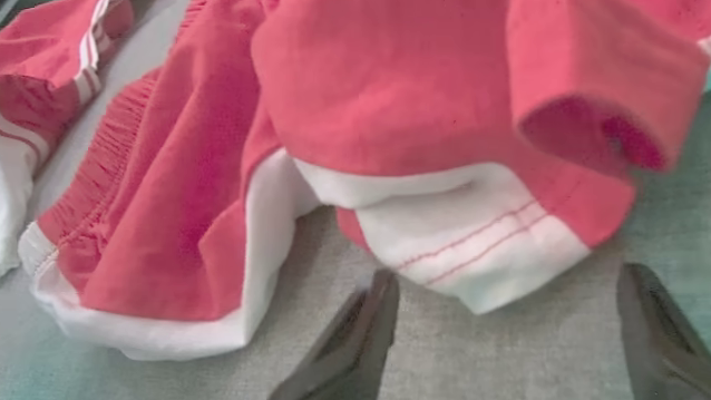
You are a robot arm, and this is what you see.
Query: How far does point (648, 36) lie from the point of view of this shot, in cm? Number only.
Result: 8.0
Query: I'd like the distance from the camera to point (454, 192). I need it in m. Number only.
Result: 0.117
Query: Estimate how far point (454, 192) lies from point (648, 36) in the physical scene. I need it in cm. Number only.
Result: 5.0
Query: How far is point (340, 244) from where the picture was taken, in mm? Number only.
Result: 161
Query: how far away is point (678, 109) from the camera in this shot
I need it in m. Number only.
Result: 0.080
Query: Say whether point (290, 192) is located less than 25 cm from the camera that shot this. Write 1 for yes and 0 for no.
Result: 1
